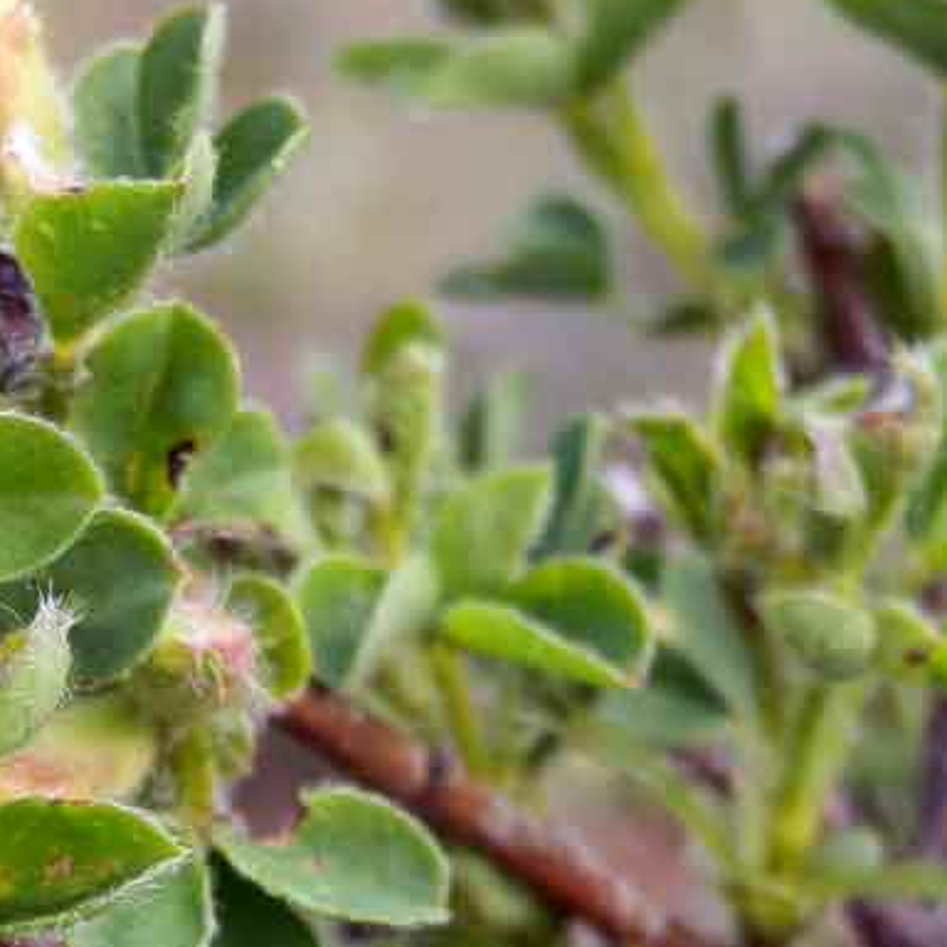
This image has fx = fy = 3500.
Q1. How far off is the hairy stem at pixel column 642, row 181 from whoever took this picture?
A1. Roughly 21.0 centimeters

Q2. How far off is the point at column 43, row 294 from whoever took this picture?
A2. Roughly 15.1 centimeters

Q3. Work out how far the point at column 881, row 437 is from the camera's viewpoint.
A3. Roughly 16.8 centimeters

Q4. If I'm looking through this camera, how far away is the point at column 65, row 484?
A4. Roughly 14.3 centimeters

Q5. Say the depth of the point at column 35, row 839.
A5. Roughly 14.3 centimeters

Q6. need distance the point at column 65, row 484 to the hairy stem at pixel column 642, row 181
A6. Roughly 7.8 centimeters

